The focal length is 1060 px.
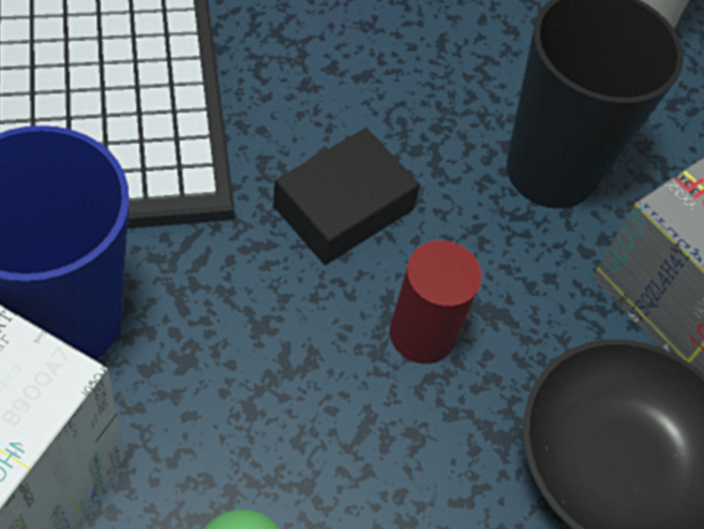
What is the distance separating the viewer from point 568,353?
52.1 centimetres

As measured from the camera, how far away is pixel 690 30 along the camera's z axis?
26.88 inches

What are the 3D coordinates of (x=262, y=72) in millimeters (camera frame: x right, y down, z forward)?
(-53, -114, 627)

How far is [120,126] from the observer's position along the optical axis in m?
0.575

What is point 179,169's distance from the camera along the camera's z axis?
0.568 metres

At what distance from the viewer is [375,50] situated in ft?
2.117

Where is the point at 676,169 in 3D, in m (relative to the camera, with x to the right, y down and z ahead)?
(0.191, -0.056, 0.623)

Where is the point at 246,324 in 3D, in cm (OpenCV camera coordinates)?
(-5.4, 3.0, 54.1)

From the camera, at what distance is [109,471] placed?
0.486 meters

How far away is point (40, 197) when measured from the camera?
49.0 cm

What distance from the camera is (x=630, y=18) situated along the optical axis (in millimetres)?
544

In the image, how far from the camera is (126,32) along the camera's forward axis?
609mm
